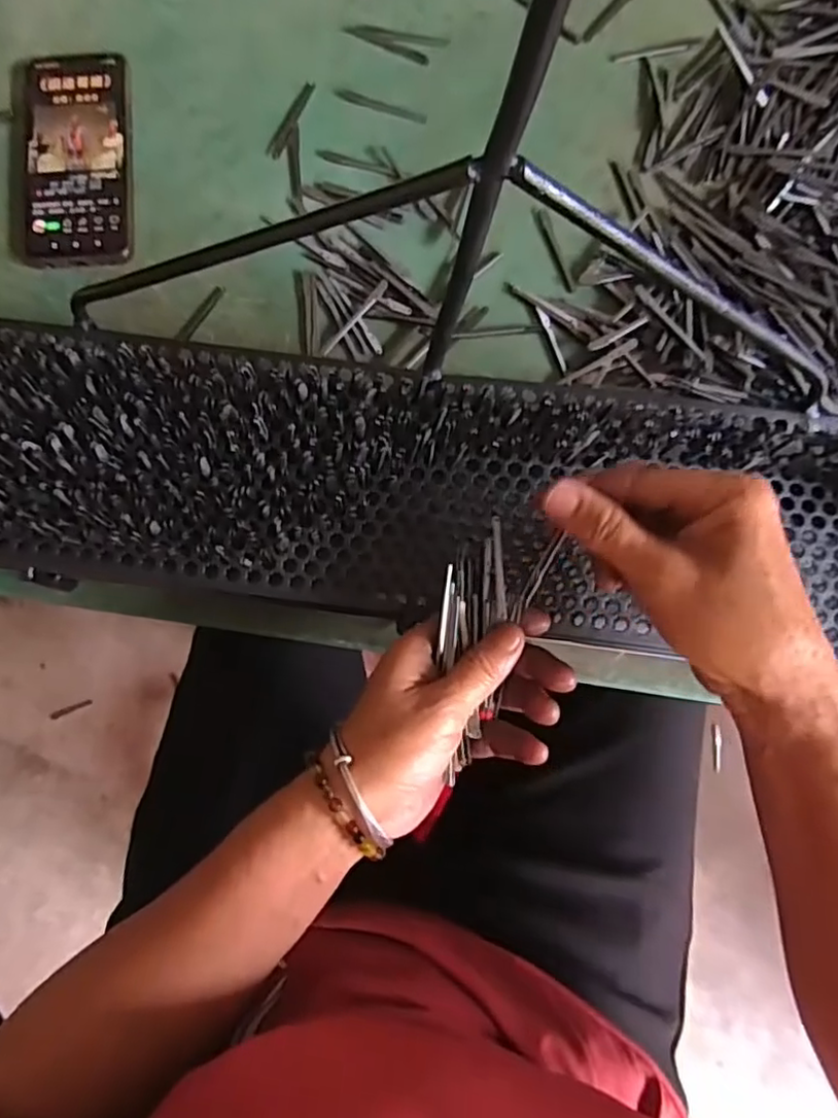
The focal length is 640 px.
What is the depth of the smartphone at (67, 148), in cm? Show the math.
Opposite edges: (73, 55), (75, 265)
Actual size across the view: about 15.0 cm
Size in the image = sqrt((75 - 73)^2 + (265 - 55)^2) = 210 px
Distance = focal length * actual size / size in the image = 640 * 15.0 / 210 = 45.7 cm
